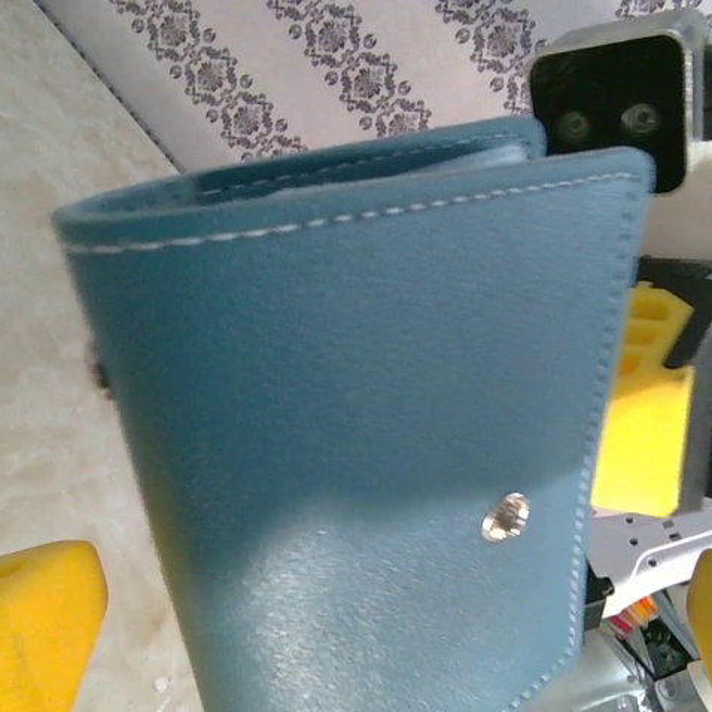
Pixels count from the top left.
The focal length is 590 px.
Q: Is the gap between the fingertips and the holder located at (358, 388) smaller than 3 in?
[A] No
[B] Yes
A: B
